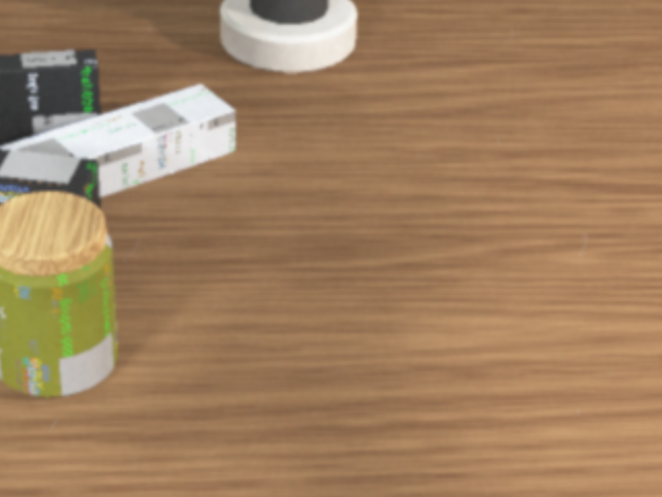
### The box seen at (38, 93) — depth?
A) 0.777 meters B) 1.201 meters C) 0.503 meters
B

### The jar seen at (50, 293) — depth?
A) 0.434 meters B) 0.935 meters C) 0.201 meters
B

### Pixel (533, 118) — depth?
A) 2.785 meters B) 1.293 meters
B

